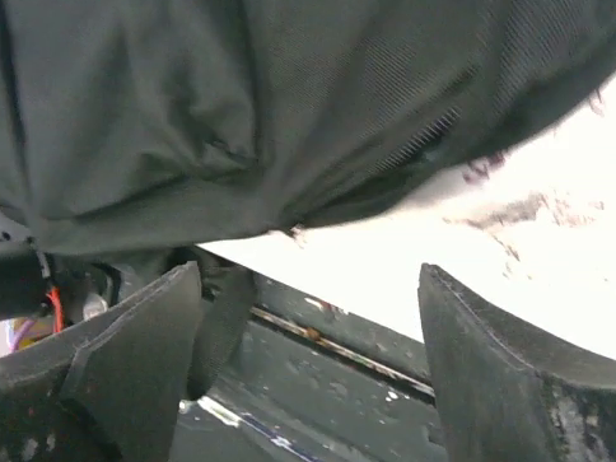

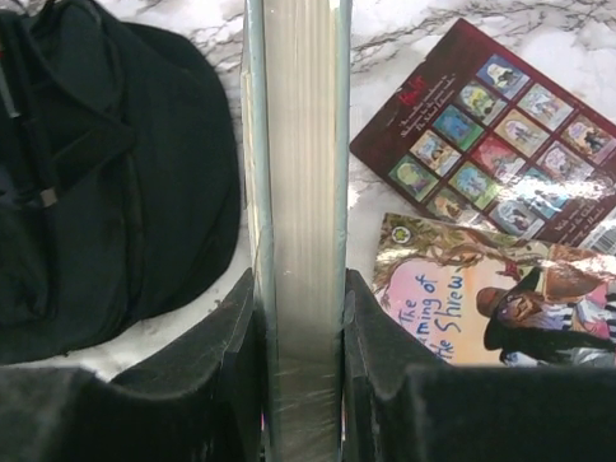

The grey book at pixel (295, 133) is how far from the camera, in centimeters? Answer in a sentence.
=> I'd estimate 8.7 cm.
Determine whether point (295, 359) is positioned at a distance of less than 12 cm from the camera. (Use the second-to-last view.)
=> no
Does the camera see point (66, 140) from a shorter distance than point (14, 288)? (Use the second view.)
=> yes
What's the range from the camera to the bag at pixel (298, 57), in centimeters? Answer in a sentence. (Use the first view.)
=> It's about 23.6 cm away.
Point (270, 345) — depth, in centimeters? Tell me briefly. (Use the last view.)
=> Around 10.5 cm.
